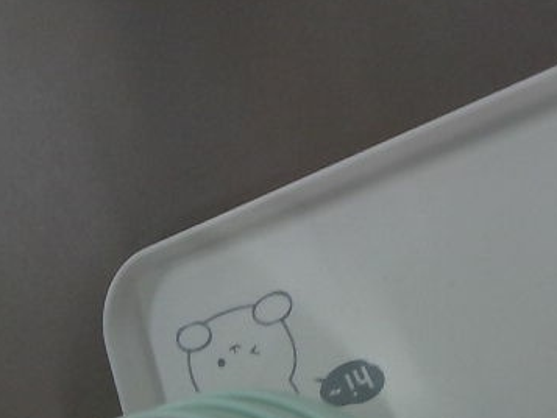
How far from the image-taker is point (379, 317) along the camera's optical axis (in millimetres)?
274

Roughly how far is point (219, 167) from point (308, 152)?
0.04m

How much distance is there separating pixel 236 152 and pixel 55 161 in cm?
10.4

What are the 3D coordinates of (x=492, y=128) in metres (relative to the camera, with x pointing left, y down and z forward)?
(-0.076, -0.029, 0.254)

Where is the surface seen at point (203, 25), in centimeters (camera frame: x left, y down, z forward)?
(3.3, -8.0, 31.8)

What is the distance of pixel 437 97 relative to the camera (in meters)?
0.27

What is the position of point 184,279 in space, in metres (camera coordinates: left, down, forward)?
(0.041, 0.031, 0.318)

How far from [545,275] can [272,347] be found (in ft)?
0.37

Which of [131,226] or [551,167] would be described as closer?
[551,167]

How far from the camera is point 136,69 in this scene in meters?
0.34

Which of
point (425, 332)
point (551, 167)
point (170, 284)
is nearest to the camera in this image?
point (551, 167)

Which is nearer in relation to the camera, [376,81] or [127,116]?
[376,81]

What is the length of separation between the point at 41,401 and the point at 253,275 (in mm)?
138

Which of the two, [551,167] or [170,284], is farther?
[170,284]

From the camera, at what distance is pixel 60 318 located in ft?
1.17

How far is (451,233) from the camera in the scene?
26.1 centimetres

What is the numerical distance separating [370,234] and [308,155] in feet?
0.14

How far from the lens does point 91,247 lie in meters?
0.35

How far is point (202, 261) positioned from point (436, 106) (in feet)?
0.39

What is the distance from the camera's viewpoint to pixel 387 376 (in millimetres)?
272

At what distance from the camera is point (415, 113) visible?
27.0 centimetres

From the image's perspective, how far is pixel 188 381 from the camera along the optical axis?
1.037 ft

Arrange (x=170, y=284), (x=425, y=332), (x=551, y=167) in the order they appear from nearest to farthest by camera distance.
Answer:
(x=551, y=167), (x=425, y=332), (x=170, y=284)
